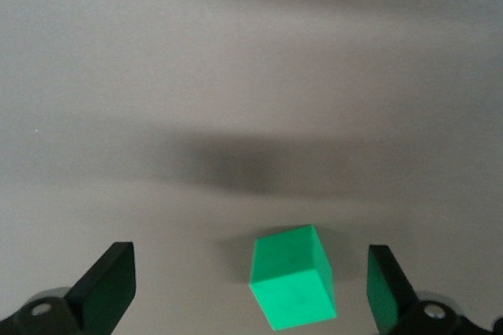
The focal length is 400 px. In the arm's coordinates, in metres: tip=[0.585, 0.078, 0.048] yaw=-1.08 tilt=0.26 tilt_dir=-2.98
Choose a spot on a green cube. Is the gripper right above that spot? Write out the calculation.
Green cube: pixel (290, 283)
Going straight down, the gripper lands at: (265, 206)
Error right in the image ≈ 0.016 m
Error up in the image ≈ -0.022 m
Image right, in the arm's axes = (cos(yaw), sin(yaw)) = (cos(-1.08), sin(-1.08)) = (0.471, -0.882)
Image up, in the arm's axes = (-sin(yaw), cos(yaw)) = (0.882, 0.471)
Move = error right × image right + error up × image up = 0.016 × (0.471, -0.882) + (-0.022) × (0.882, 0.471) = (-0.012, -0.024) m
New position = tip + move = (0.585, 0.078) + (-0.012, -0.024) = (0.573, 0.054) m
Length of the move = √((-0.012)² + (-0.024)²) = 0.027 m
Lined up (within 0.02 m)? 0.027 ≥ 0.02, so no
